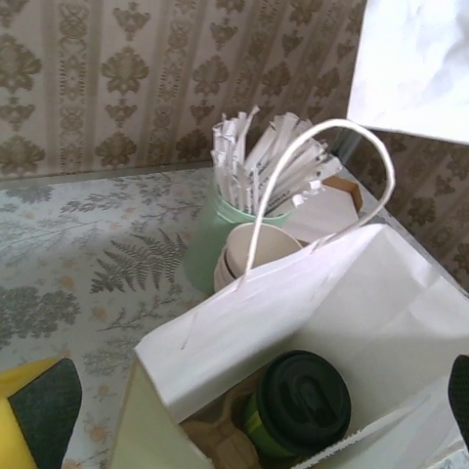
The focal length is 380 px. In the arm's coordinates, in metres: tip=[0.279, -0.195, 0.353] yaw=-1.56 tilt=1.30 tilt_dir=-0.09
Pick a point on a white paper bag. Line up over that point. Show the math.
White paper bag: at (350, 293)
Spot straight below the gripper: (197, 463)
Gap right in the image ≈ 0.133 m
Gap up in the image ≈ 0.166 m
Image right, in the arm's axes = (cos(yaw), sin(yaw)) = (cos(-1.56), sin(-1.56)) = (0.011, -1.000)
Image up, in the arm's axes = (-sin(yaw), cos(yaw)) = (1.000, 0.011)
Move = gap right * image right + gap up * image up = 0.133 * (0.011, -1.000) + 0.166 * (1.000, 0.011) = (0.167, -0.131) m
New position = tip + move = (0.279, -0.195) + (0.167, -0.131) = (0.446, -0.326) m
Length of the move = sqrt(0.167^2 + (-0.131)^2) = 0.212 m
Lined up already (within 0.02 m)? 0.212 >= 0.02, so no
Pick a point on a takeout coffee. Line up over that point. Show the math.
Takeout coffee: at (304, 401)
Spot straight below the gripper: (197, 463)
Gap right in the image ≈ 0.114 m
Gap up in the image ≈ 0.098 m
Image right, in the arm's axes = (cos(yaw), sin(yaw)) = (cos(-1.56), sin(-1.56)) = (0.011, -1.000)
Image up, in the arm's axes = (-sin(yaw), cos(yaw)) = (1.000, 0.011)
Move = gap right * image right + gap up * image up = 0.114 * (0.011, -1.000) + 0.098 * (1.000, 0.011) = (0.099, -0.113) m
New position = tip + move = (0.279, -0.195) + (0.099, -0.113) = (0.378, -0.308) m
Length of the move = sqrt(0.099^2 + (-0.113)^2) = 0.150 m
Lined up already (within 0.02 m)? 0.150 >= 0.02, so no
